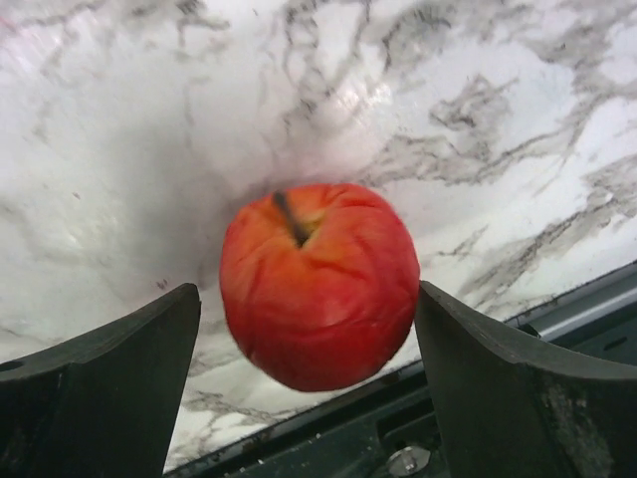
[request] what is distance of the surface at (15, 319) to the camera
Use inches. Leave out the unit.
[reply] 5.8
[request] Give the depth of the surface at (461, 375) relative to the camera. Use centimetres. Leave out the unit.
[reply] 10.0
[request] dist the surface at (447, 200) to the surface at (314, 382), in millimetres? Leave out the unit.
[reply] 94
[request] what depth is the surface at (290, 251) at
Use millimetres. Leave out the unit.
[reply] 124
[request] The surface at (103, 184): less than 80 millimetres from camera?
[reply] no
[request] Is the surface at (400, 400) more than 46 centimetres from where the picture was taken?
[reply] no
